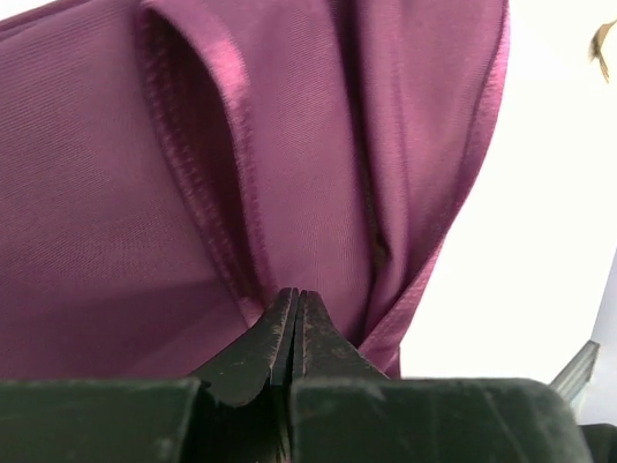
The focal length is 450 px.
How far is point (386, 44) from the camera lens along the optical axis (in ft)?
0.49

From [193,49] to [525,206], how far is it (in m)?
0.28

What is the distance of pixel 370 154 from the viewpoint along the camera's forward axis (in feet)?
0.53

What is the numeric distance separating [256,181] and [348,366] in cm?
7.2

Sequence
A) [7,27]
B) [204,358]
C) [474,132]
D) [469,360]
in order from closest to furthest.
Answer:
[7,27] < [204,358] < [474,132] < [469,360]

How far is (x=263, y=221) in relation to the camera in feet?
0.47

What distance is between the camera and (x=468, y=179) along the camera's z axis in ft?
0.59

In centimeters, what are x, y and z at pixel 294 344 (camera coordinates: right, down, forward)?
(-0.3, 2.7, 10.5)

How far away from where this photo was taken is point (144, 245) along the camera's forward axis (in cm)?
12.3

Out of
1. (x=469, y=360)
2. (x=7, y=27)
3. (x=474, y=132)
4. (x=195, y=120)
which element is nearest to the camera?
(x=7, y=27)

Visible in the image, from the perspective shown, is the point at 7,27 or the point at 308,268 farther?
the point at 308,268

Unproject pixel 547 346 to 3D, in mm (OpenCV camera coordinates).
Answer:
(263, 127, 484)

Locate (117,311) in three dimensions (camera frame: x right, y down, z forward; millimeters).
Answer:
(-52, 22, 123)

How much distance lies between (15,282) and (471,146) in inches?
6.28

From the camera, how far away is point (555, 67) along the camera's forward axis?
298 mm

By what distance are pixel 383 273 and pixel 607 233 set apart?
0.49 meters

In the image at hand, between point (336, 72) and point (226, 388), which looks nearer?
point (226, 388)

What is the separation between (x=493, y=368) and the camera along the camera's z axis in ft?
1.24

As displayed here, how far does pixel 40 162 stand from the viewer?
4.09 inches

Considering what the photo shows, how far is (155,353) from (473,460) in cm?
12.2

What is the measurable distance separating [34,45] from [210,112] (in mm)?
42

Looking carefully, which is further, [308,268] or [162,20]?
[308,268]

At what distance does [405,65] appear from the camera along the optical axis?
0.16 metres
